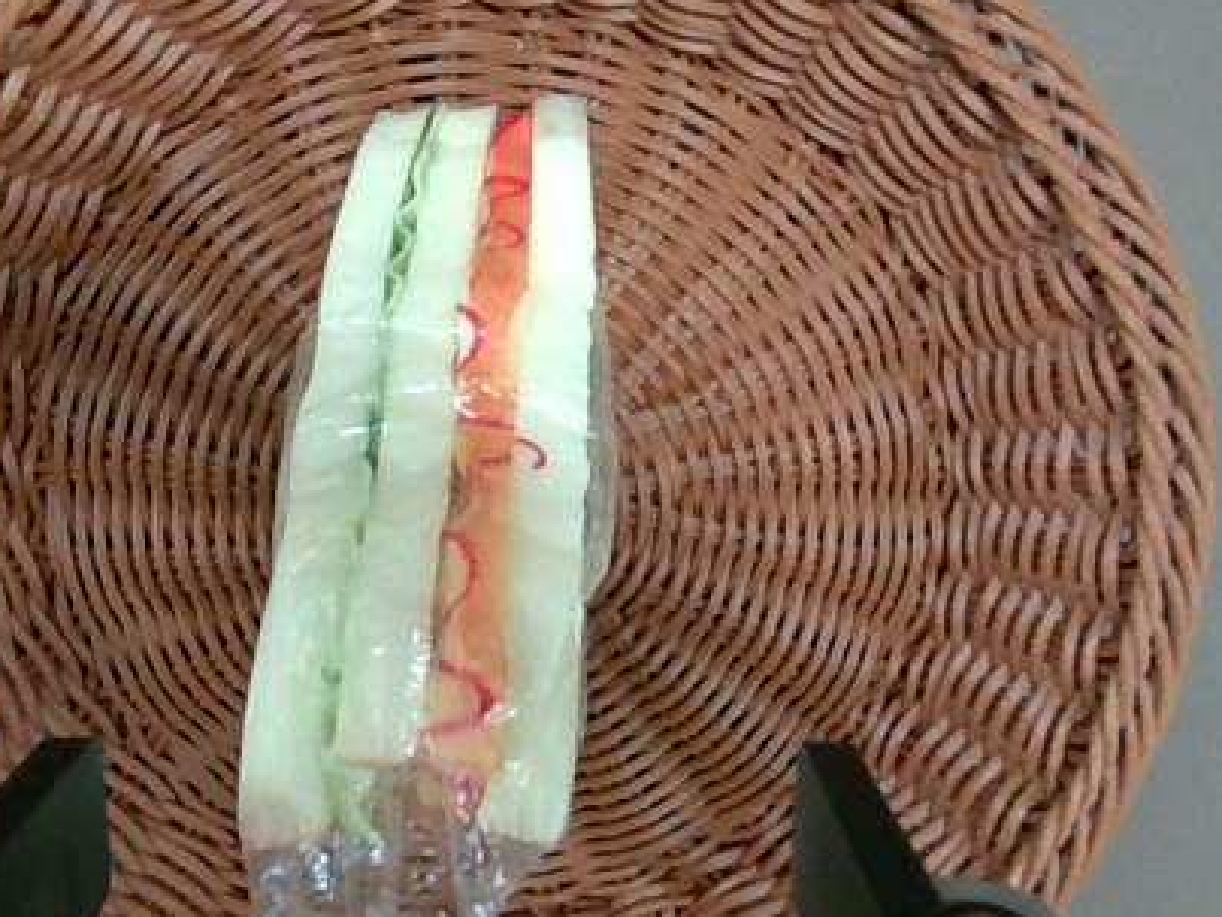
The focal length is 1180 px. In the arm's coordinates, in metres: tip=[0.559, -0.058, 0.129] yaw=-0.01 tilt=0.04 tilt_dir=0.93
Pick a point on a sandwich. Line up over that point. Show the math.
Sandwich: at (437, 552)
Spot straight below the gripper: (461, 747)
Error right in the image ≈ -0.004 m
Error up in the image ≈ 0.024 m
Image right, in the arm's axes = (cos(yaw), sin(yaw)) = (cos(-0.01), sin(-0.01)) = (1.000, -0.010)
Image up, in the arm's axes = (-sin(yaw), cos(yaw)) = (0.010, 1.000)
Move = error right × image right + error up × image up = -0.004 × (1.000, -0.010) + 0.024 × (0.010, 1.000) = (-0.004, 0.024) m
Goal = tip + move = (0.559, -0.058) + (-0.004, 0.024) = (0.555, -0.034) m
Distance to move = √((-0.004)² + 0.024²) = 0.024 m
Lined up before the move (within 0.02 m)? 0.024 ≥ 0.02, so no
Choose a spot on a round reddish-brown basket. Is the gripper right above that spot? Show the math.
Round reddish-brown basket: at (933, 340)
Spot straight below the gripper: (461, 747)
Error right in the image ≈ 0.107 m
Error up in the image ≈ 0.046 m
Image right, in the arm's axes = (cos(yaw), sin(yaw)) = (cos(-0.01), sin(-0.01)) = (1.000, -0.010)
Image up, in the arm's axes = (-sin(yaw), cos(yaw)) = (0.010, 1.000)
Move = error right × image right + error up × image up = 0.107 × (1.000, -0.010) + 0.046 × (0.010, 1.000) = (0.107, 0.045) m
Goal = tip + move = (0.559, -0.058) + (0.107, 0.045) = (0.666, -0.013) m
Distance to move = √(0.107² + 0.045²) = 0.116 m
Lined up (within 0.02 m)? 0.116 ≥ 0.02, so no
